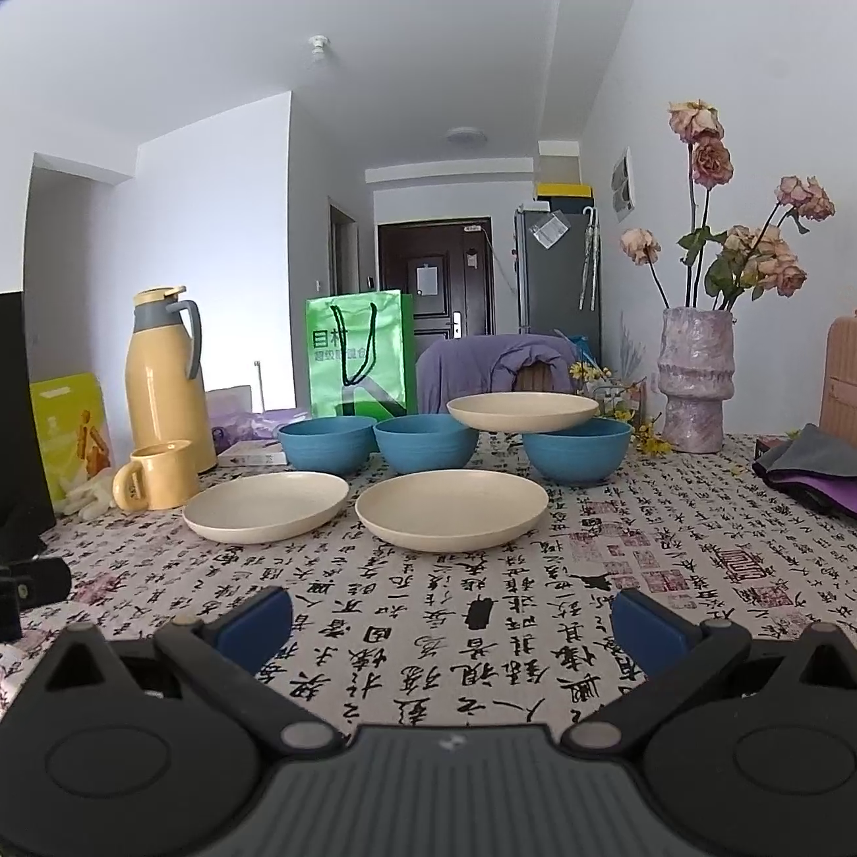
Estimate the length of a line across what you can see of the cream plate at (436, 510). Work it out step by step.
Real size ≈ 18.5 cm
Opposite edges: (358, 516), (547, 506)
Size in the image = sqrt((547 - 358)^2 + (516 - 506)^2) = 189 px
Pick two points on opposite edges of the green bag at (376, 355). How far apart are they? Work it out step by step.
Real size ≈ 17.8 cm
Opposite edges: (309, 359), (414, 353)
Size in the image = sqrt((414 - 309)^2 + (359 - 353)^2) = 105 px
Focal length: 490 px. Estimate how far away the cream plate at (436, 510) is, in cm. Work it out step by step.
Distance = focal length * real size / size in the image = 490 * 18.5 / 189 = 48.0 cm
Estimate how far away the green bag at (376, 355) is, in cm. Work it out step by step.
Distance = focal length * real size / size in the image = 490 * 17.8 / 105 = 83.1 cm
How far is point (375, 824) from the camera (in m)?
0.041
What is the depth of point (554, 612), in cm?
33.4
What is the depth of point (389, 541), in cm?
43.6
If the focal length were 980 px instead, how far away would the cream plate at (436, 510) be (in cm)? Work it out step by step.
Distance = focal length * real size / size in the image = 980 * 18.5 / 189 = 95.9 cm
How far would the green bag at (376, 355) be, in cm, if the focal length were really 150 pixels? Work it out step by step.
Distance = focal length * real size / size in the image = 150 * 17.8 / 105 = 25.4 cm
